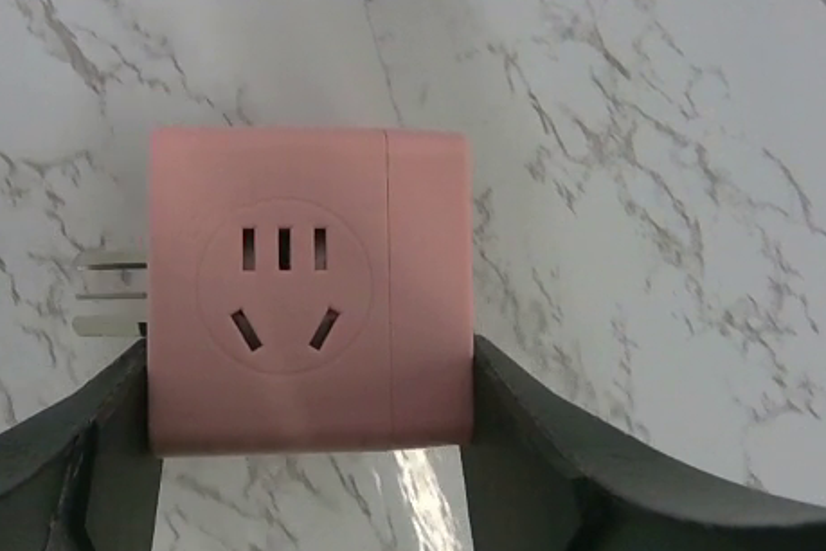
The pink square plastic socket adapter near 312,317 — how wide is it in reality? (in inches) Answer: 2.3 inches
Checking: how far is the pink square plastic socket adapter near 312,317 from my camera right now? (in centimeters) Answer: 12.5 centimeters
